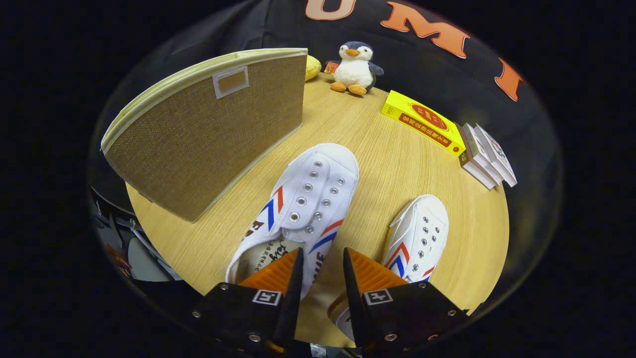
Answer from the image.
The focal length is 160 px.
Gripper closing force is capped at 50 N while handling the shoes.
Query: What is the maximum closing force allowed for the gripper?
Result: 50 N
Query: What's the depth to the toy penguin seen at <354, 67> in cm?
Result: The depth is 34 centimetres.
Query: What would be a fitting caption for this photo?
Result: A robot gripper reaches toward a pair of white sneakers on a round-looking wooden tabletop.
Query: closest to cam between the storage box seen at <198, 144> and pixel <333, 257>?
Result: The closer one is the storage box seen at <198, 144>.
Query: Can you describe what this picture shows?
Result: A fisheye view shows two white shoes with red and blue stripes on a wooden surface, with a gripper in front and a woven box, a plush penguin and some small boxes around them.
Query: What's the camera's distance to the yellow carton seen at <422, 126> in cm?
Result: About 33 centimetres.
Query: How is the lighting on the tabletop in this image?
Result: Bright and clear
